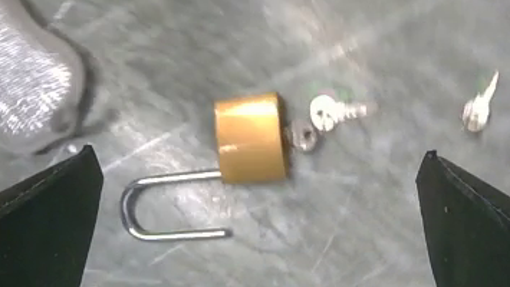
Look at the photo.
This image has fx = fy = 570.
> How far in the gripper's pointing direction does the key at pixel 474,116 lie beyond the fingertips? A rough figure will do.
139 millimetres.
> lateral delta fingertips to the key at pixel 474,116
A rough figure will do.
129 millimetres to the right.
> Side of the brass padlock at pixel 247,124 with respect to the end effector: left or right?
Left.
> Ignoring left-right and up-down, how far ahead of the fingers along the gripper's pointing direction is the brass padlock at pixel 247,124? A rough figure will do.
148 millimetres.
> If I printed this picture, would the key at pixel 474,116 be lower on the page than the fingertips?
No.
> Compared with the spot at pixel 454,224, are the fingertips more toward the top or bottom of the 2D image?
Top.
